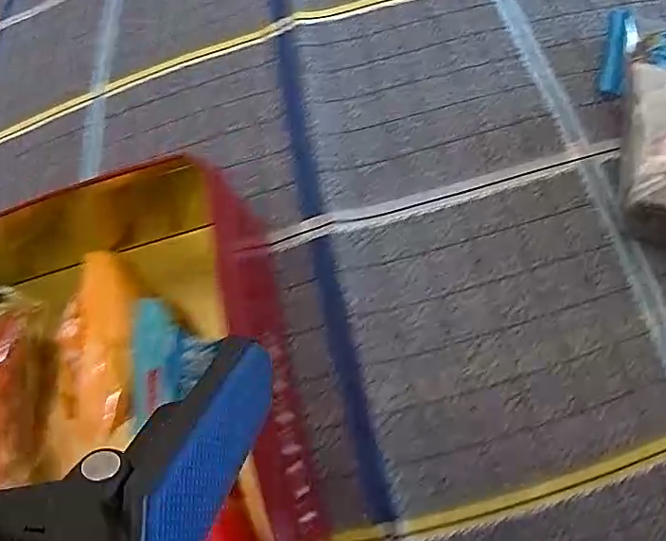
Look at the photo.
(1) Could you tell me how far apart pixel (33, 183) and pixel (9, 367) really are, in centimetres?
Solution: 10.2 cm
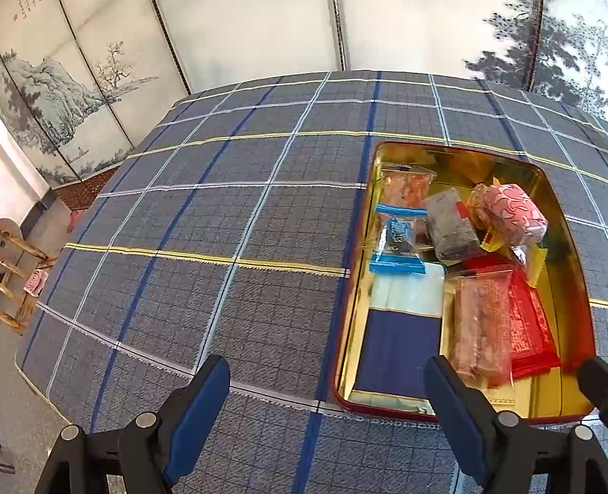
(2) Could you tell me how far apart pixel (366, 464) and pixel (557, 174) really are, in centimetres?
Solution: 40.4 cm
